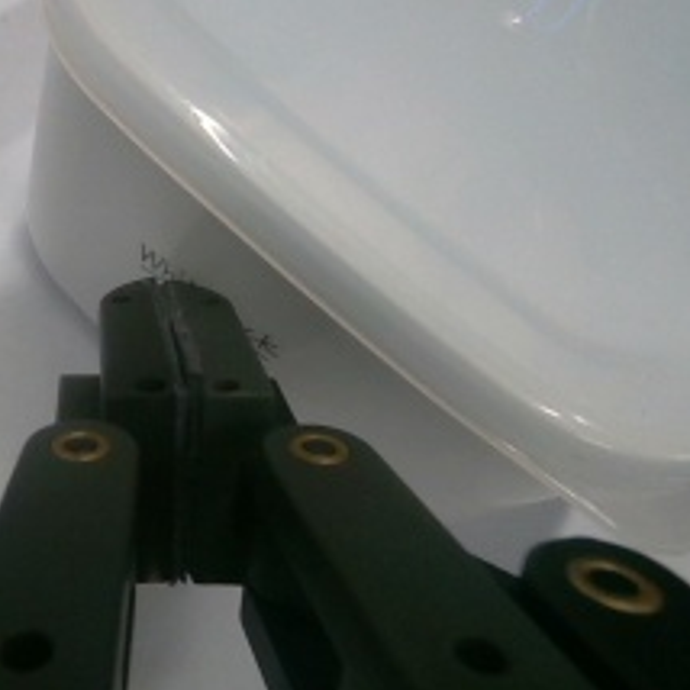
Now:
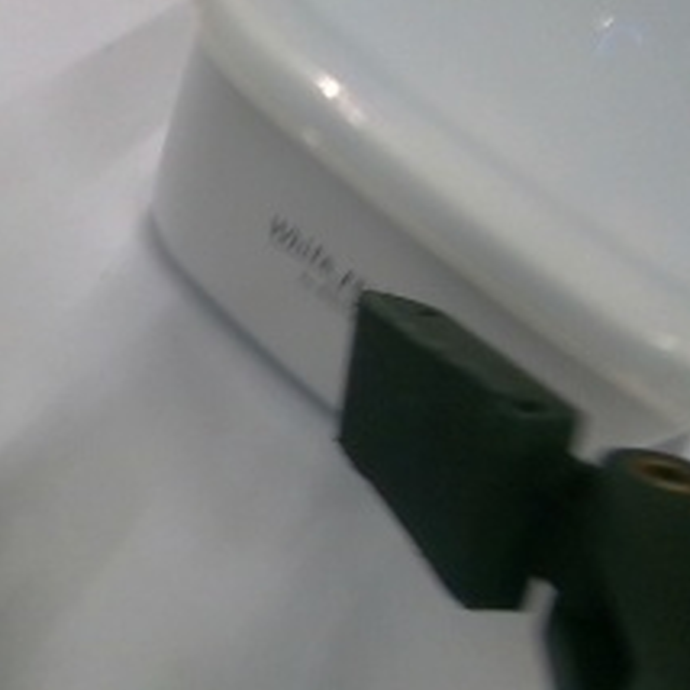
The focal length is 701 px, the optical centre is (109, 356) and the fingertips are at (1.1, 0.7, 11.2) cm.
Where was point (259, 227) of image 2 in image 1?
[130, 252]
